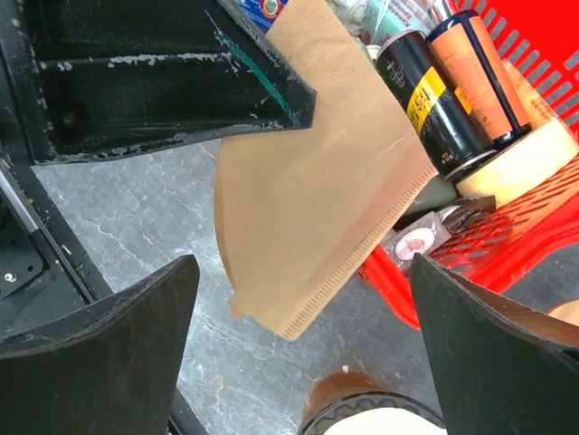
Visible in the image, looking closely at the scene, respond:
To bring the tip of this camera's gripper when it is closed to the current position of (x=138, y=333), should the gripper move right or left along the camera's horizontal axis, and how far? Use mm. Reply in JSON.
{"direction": "left", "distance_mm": 43}

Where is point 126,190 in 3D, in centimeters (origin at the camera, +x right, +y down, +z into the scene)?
(-19.4, -3.2, 47.5)

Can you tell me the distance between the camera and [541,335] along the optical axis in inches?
2.82

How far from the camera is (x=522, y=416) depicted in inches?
2.81

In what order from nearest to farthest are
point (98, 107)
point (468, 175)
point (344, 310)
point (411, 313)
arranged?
point (98, 107)
point (411, 313)
point (468, 175)
point (344, 310)

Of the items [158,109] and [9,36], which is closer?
[9,36]

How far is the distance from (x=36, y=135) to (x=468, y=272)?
0.21 metres

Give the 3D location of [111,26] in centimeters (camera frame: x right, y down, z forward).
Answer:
(-4.2, -4.6, 9.5)

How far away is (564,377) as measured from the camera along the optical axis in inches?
2.32

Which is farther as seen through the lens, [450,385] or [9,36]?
[450,385]

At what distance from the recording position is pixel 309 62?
5.26 inches

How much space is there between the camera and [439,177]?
38.3 cm

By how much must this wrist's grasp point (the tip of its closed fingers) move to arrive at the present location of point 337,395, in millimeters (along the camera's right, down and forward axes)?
(27, 101, 109)

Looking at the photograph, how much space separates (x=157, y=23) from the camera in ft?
0.32

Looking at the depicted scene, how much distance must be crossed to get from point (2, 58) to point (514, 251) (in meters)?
0.22

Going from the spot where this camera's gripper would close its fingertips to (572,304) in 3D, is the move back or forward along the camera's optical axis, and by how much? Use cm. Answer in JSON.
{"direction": "forward", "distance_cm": 12.8}

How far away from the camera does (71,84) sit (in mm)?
95

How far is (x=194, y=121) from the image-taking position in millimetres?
116

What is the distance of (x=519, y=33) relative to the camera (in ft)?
1.24

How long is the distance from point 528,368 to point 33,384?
0.276 feet

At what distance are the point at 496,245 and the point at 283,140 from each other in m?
0.16

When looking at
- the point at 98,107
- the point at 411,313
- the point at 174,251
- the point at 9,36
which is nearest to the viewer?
the point at 9,36

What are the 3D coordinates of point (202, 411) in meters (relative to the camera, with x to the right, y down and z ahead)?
(-0.090, 0.201, 0.406)

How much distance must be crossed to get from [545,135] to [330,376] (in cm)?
30.7

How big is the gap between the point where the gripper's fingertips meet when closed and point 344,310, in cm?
29.2

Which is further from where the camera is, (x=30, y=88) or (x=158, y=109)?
(x=158, y=109)

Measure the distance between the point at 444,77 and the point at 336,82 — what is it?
10.64 inches
